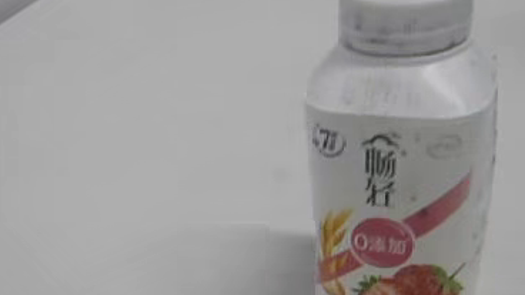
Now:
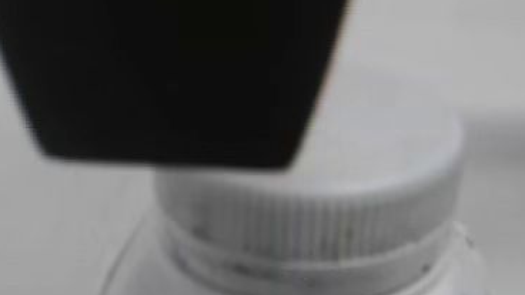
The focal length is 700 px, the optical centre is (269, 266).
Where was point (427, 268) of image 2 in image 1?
[453, 44]
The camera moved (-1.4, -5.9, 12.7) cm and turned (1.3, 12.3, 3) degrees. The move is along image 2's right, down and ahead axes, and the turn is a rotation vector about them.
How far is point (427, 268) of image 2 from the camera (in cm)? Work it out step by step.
In image 1: (453, 44)
Lens distortion: small
Corrected for the turn = (453, 44) rotated by (-1.3, -12.3, -3) degrees = (287, 63)
Parallax in y = 63 - 268 = -205 px
Pixels from centre = 63 - 266 = -203 px
Depth = (focal length × move down - pixels from centre × move ahead) / parallax = (700 × (-5.9) - (-203) × 12.7) / (-205) = (-4130 - (-2578.1)) / (-205) = -1551.9 / (-205) = 7.6 cm
